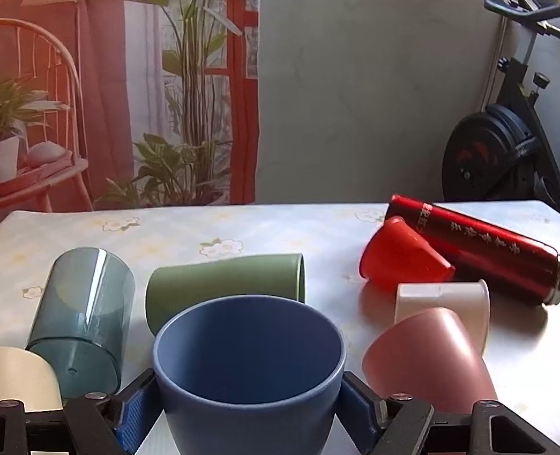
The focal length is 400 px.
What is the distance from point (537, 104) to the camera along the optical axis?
122.8 cm

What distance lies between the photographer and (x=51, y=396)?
17.4cm

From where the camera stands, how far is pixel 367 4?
4.067 feet

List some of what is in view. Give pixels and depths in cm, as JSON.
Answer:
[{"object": "blue cup", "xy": [250, 382], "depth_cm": 15.1}, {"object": "pink cup", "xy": [430, 366], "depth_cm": 19.3}]

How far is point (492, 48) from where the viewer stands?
1361 mm

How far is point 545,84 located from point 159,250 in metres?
1.16

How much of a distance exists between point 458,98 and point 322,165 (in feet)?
2.08

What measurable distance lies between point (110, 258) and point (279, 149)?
47.65 inches

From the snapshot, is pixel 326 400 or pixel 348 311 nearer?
pixel 326 400

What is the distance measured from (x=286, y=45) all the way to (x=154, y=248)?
3.560 feet

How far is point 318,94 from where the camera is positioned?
136.5 centimetres

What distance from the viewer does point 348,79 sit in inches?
53.48

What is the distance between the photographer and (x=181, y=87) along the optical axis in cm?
90.2

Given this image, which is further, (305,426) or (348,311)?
(348,311)

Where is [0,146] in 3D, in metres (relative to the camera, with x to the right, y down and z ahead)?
(-0.534, -0.178, 0.632)

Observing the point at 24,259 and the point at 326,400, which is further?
the point at 24,259

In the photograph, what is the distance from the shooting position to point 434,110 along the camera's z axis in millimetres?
1457

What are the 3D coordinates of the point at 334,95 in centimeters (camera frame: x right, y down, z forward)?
(19.9, -47.7, 137.7)
